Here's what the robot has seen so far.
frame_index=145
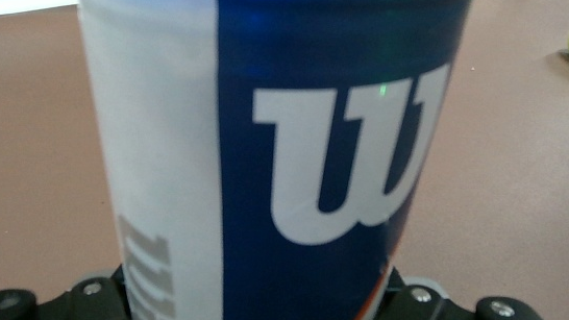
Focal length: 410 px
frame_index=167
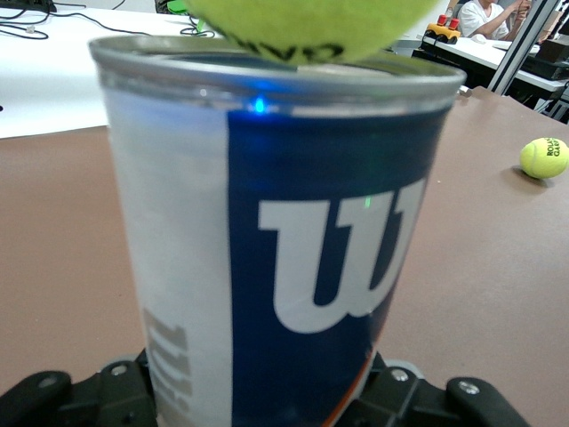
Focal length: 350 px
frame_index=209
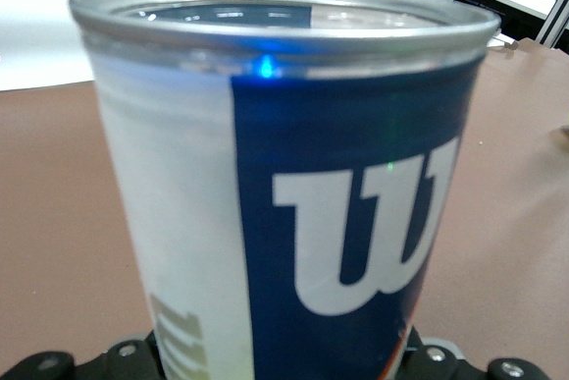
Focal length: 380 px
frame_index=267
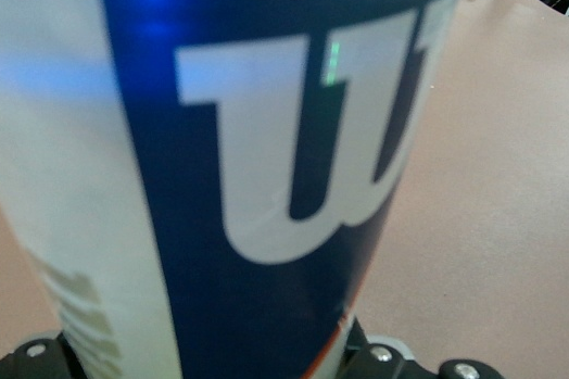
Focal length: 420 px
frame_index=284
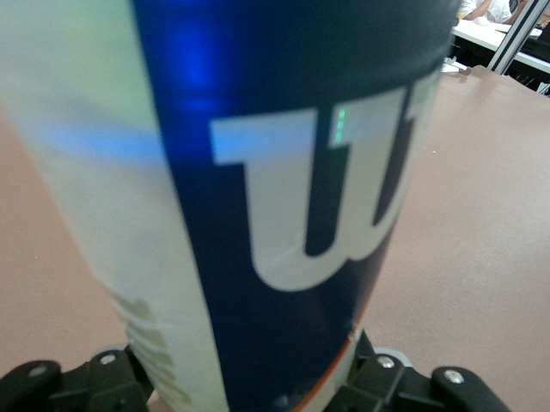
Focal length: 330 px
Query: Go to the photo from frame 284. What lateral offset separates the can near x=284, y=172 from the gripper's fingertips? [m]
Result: right: 0.012
